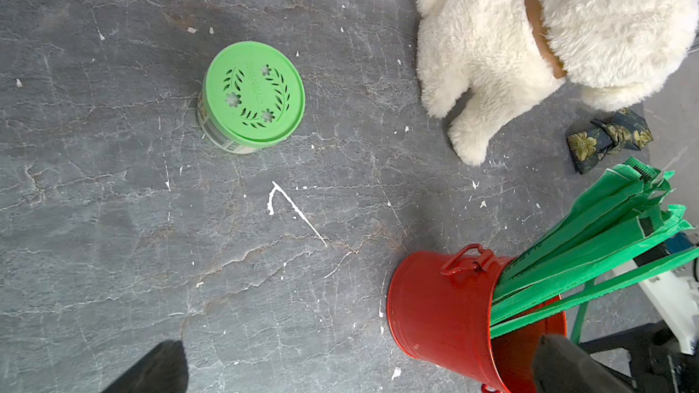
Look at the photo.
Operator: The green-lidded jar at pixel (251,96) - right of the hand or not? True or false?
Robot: false
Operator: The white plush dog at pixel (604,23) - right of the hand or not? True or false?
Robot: true
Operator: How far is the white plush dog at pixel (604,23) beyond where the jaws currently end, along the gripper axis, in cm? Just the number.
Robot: 23.7
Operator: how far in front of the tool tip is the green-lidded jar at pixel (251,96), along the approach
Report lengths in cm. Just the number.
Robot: 17.2
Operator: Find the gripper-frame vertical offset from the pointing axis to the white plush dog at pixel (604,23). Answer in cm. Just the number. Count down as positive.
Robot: -4.5
